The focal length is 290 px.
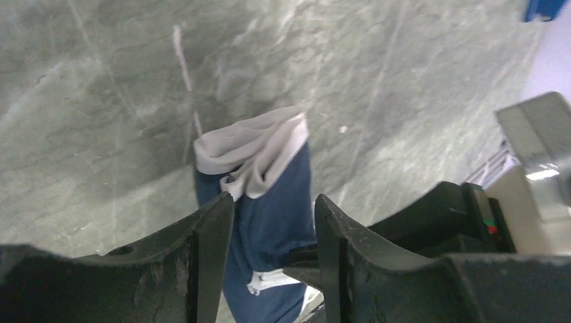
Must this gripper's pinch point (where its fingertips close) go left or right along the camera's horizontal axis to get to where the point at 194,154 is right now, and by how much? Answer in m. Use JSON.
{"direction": "left", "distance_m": 0.045}

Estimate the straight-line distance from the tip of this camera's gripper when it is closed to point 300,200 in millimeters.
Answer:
67

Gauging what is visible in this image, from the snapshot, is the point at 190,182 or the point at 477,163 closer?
the point at 190,182

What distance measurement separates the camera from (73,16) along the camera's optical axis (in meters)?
0.11

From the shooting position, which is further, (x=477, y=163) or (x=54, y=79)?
(x=477, y=163)

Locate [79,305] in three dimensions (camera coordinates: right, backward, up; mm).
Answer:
(-31, -43, -21)

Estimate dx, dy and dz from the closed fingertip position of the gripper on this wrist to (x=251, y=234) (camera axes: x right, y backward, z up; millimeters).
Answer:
(-15, -39, -29)

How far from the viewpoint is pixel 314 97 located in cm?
20.4

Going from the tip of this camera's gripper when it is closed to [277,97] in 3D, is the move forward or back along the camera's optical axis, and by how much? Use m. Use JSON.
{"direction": "forward", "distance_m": 0.035}

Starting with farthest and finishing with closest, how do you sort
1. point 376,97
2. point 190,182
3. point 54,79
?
point 376,97 > point 190,182 > point 54,79

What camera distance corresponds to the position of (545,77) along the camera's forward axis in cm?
53.0

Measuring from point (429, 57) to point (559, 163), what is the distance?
209mm

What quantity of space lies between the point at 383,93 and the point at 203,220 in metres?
0.21

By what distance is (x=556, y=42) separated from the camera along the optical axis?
0.50 m

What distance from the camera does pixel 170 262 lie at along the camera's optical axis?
6.8 centimetres

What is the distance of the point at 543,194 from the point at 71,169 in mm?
194

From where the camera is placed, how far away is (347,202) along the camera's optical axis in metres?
0.29

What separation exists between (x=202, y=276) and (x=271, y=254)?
11.8 cm

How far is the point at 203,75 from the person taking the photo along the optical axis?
0.488ft

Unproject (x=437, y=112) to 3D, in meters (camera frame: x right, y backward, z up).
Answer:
(0.178, -0.337, 0.059)

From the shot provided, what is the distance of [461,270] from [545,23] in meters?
0.61

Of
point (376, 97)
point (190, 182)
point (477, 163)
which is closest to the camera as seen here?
point (190, 182)

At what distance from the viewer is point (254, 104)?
176mm

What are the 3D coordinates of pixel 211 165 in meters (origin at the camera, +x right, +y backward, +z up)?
(-0.040, -0.158, -0.001)

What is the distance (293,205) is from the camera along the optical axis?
20.9 centimetres

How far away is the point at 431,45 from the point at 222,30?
0.22m
